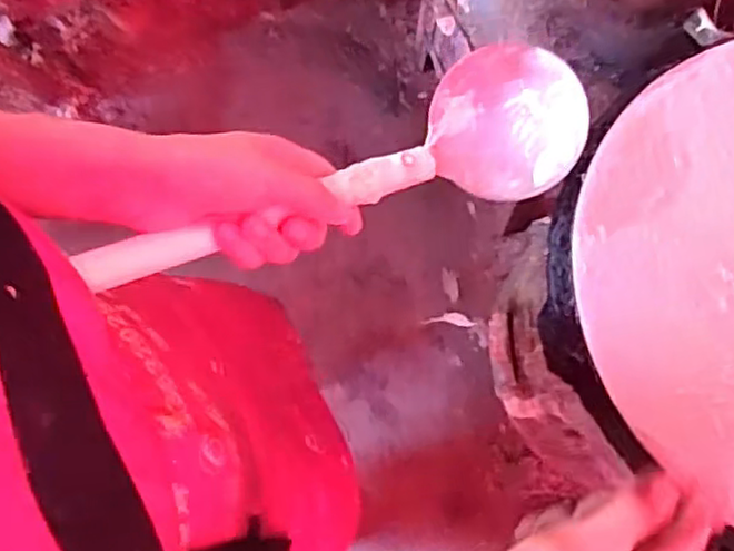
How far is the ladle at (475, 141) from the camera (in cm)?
43.4
